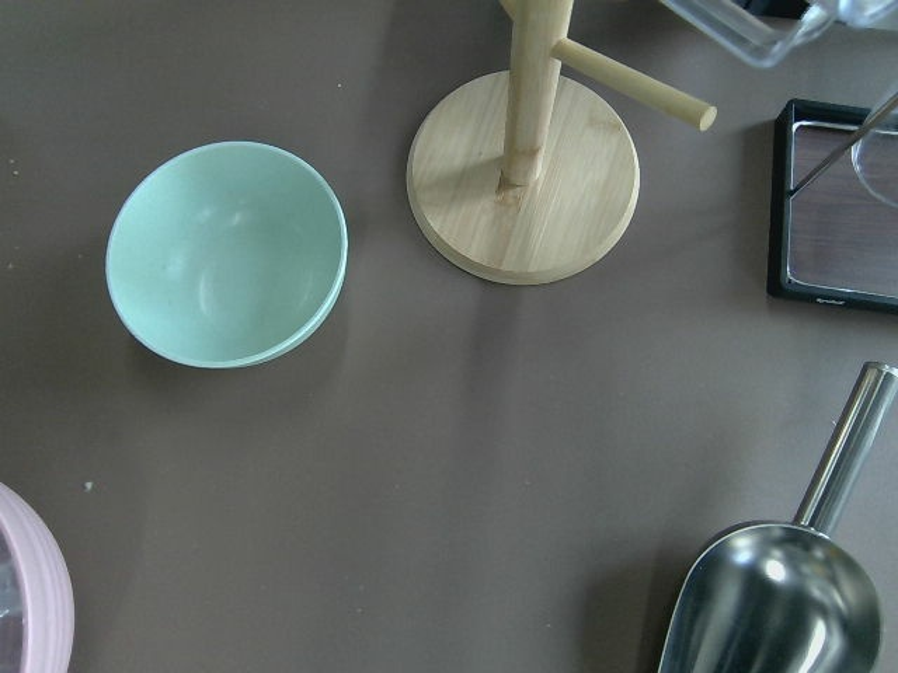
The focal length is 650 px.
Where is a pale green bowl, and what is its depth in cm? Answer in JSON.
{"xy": [226, 253], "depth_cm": 40.6}
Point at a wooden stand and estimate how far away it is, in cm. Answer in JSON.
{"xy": [522, 175], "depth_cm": 40.1}
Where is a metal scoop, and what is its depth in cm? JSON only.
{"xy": [775, 599], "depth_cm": 33.9}
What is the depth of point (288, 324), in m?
0.39
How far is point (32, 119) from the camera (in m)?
0.45
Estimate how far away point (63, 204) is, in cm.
43.3
